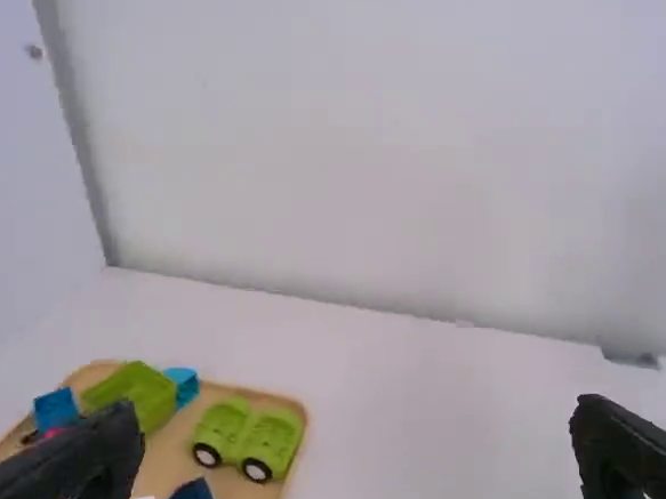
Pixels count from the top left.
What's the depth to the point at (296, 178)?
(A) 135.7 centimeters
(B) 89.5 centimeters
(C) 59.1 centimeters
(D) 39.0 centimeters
C

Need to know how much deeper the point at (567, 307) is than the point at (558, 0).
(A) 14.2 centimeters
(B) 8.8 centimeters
A

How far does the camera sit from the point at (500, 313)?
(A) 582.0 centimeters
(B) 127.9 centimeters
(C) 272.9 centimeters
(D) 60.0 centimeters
D

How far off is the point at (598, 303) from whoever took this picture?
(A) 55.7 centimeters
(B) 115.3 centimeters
A

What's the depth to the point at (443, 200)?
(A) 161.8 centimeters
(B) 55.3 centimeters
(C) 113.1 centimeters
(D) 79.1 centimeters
B

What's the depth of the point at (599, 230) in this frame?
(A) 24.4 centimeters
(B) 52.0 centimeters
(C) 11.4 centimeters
B

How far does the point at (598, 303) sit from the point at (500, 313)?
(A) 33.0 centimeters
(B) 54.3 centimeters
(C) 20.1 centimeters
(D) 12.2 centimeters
D

